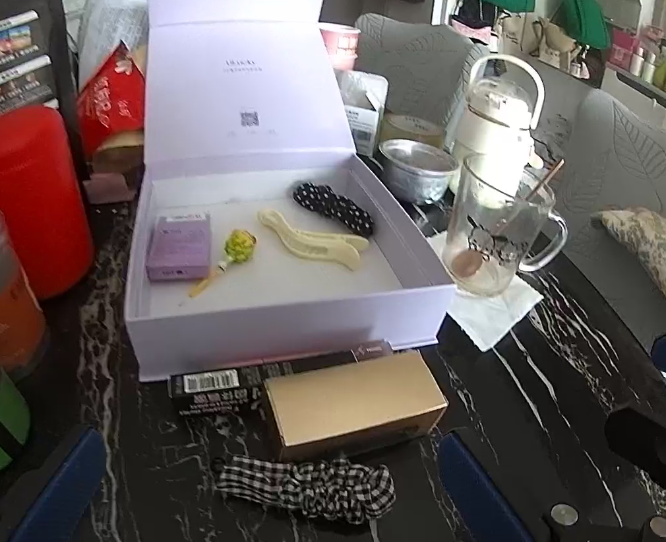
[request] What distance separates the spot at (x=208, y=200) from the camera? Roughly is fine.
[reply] The camera is 42 cm from the spot at (x=208, y=200).
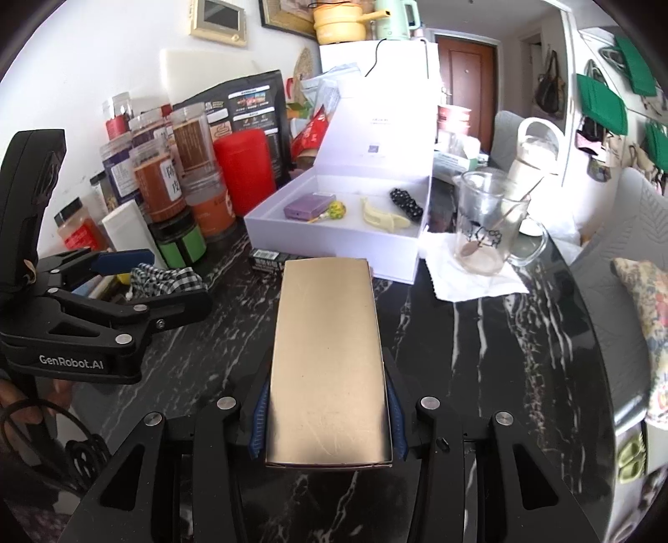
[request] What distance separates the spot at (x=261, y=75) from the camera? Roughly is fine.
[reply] The camera is 39 cm from the spot at (x=261, y=75).
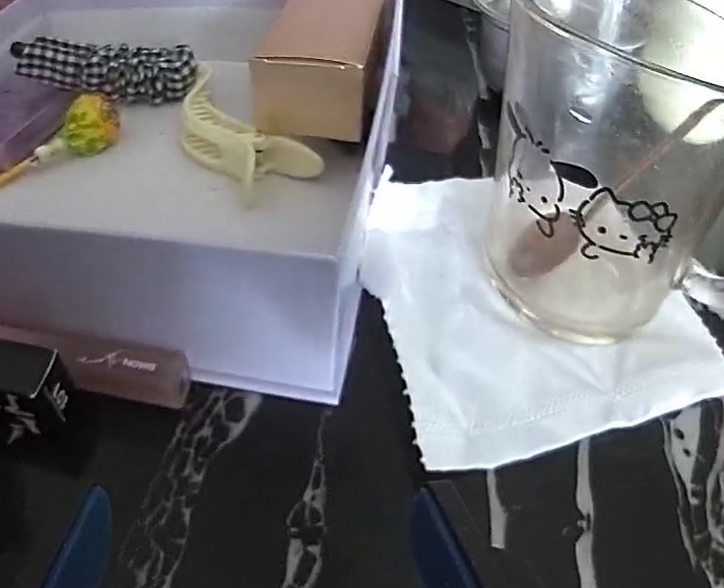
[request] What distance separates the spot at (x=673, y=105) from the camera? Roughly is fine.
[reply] The camera is 14 cm from the spot at (x=673, y=105).
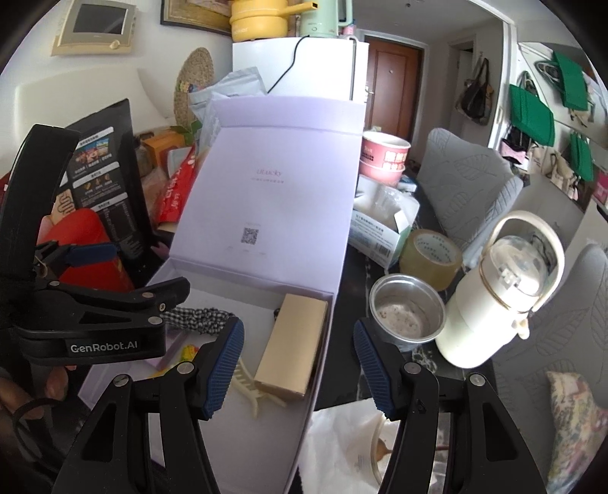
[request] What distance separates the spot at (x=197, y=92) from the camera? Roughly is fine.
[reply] The camera is 40 cm from the spot at (x=197, y=92).
